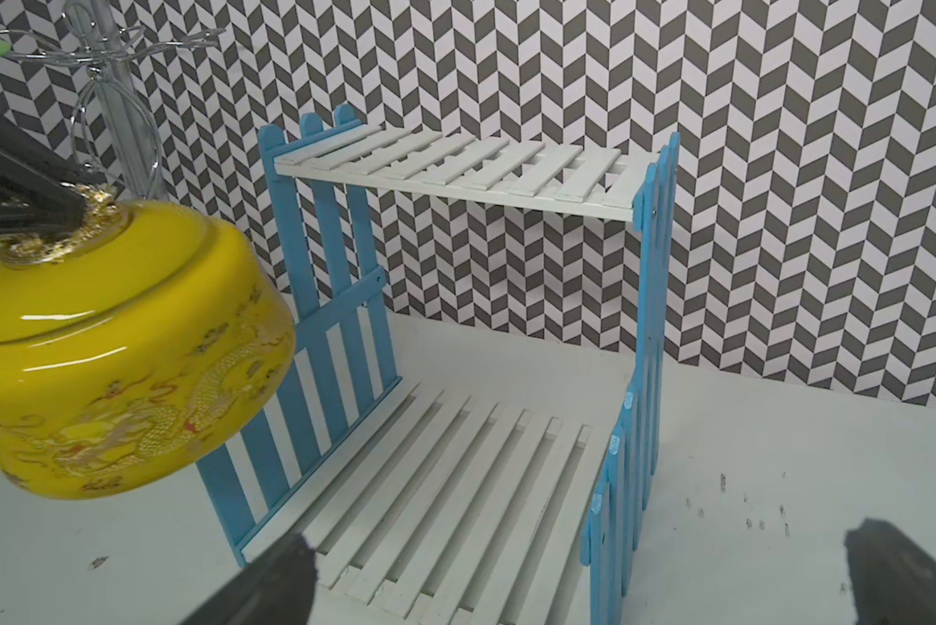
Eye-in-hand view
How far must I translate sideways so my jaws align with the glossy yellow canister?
Left 18.8 centimetres

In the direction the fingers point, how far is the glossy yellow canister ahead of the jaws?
12.1 centimetres

